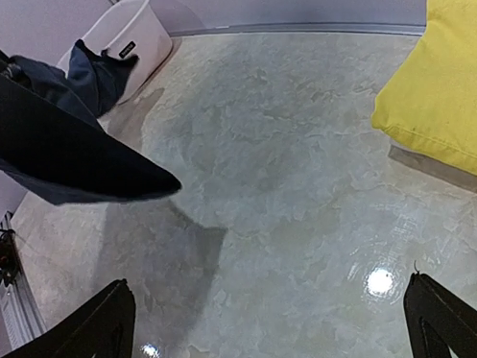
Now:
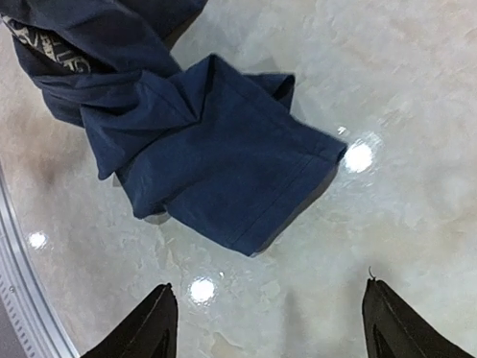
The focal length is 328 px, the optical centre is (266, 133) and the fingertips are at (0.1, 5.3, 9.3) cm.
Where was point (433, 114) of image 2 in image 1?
[297, 150]
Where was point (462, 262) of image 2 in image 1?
[347, 226]
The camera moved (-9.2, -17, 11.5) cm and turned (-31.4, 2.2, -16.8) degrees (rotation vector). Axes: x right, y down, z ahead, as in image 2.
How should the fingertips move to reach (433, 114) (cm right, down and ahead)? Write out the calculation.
In image 1: (297, 150)
Lens distortion: large, but it has little effect on this depth
With the camera's turn undone = (297, 150) rotated by (31.4, -2.2, 16.8) degrees = (309, -33)
Parallax in y = -33 - 114 = -147 px
Pixels from centre = -33 - 133 = -166 px
Depth = (focal length · move down - pixels from centre · move ahead) / parallax = (328 · (-17) - (-166) · 11.5) / (-147) = (-5576 - (-1909)) / (-147) = -3667 / (-147) = 24.9 cm
Right of the camera ≈ 13.9 cm
Down from the camera ≈ -1.5 cm
From the fingertips = (right, down, depth) - fingertips = (13.9, -1.5, 24.9) - (0.1, 5.3, 9.3) = (13.8, -6.8, 15.6) cm
Between the fingers? no
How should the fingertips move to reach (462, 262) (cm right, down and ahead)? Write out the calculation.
In image 1: (347, 226)
Lens distortion: too large to triangulate
Depth by eye ≈ 21.7 cm
Right of the camera ≈ 15.7 cm
Down from the camera ≈ 10.4 cm
From the fingertips = (right, down, depth) - fingertips = (15.7, 10.4, 21.7) - (0.1, 5.3, 9.3) = (15.6, 5.1, 12.4) cm
Between the fingers? no
